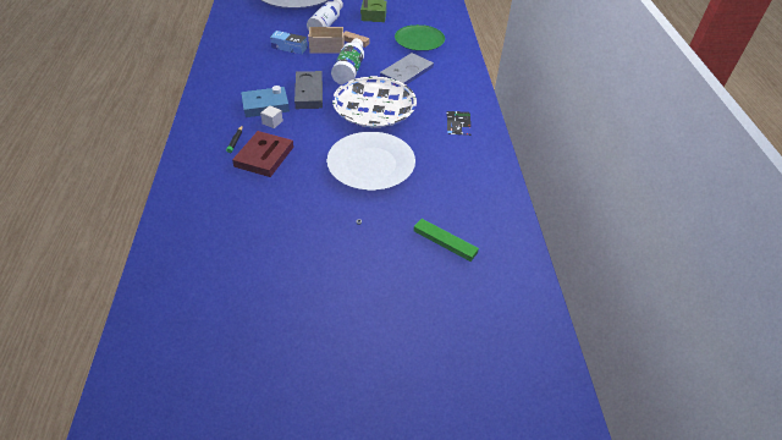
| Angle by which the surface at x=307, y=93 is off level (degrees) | 0° |
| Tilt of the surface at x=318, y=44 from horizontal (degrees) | 90° |
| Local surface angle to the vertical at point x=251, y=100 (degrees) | 89° |
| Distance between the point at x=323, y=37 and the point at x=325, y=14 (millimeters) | 119 millimeters |
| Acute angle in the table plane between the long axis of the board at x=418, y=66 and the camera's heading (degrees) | 38° |
